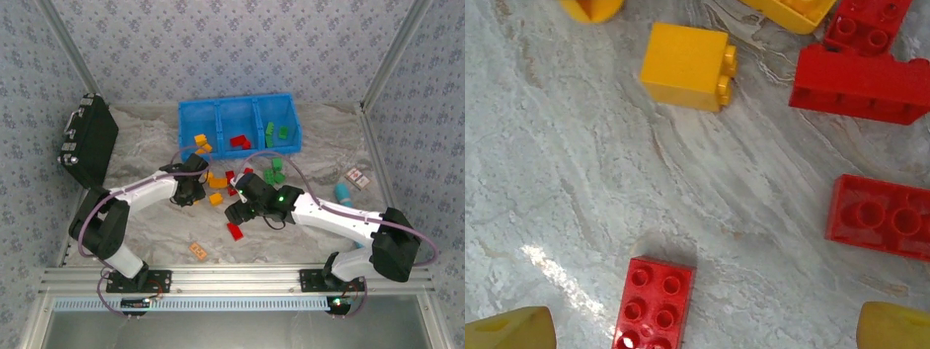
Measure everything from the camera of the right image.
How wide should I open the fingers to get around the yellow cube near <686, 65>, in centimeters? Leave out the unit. 4.8
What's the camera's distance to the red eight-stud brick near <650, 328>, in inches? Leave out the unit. 7.3
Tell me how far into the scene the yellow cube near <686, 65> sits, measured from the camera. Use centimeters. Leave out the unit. 18.7
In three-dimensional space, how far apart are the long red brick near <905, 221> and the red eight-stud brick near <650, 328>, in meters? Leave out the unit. 0.130
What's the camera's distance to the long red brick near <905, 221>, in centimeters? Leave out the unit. 17.7
